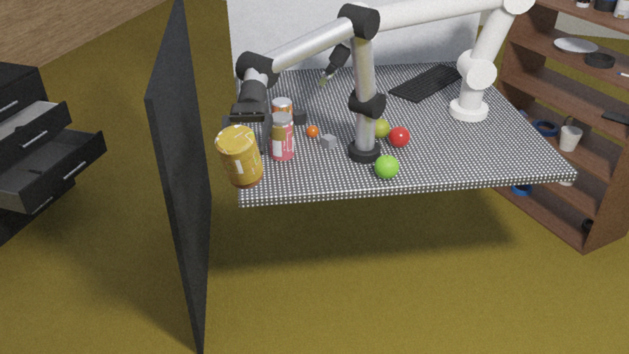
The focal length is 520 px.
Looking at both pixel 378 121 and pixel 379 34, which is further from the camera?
pixel 379 34

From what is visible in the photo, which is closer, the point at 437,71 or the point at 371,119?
the point at 371,119

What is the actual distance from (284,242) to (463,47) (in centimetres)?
112.9

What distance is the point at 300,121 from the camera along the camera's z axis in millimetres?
1752

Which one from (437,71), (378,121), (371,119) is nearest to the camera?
(371,119)

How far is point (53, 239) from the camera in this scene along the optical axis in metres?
2.24

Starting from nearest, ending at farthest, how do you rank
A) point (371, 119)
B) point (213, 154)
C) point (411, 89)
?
point (371, 119) → point (411, 89) → point (213, 154)

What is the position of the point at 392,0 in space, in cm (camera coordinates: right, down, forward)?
(30.6, -69.6, 203.2)

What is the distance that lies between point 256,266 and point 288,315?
28.9 centimetres

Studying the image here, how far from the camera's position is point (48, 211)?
2397 mm

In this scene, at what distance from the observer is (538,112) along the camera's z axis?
2.41m

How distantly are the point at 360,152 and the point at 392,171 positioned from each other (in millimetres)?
135

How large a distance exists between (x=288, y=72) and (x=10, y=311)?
55.08 inches

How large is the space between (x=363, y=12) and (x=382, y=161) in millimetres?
419

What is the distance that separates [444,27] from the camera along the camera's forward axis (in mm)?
2125

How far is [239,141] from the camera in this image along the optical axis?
105.9cm

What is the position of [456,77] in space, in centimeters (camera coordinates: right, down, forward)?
(56.5, -39.5, 204.6)

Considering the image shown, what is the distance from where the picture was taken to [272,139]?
1.53m

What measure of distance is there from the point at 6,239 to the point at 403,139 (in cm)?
175.0

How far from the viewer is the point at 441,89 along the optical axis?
6.508 feet

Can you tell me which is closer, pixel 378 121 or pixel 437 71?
pixel 378 121

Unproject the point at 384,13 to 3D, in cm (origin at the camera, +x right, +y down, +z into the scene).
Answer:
(21.0, -49.0, 154.6)

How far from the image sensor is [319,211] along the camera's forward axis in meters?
2.40
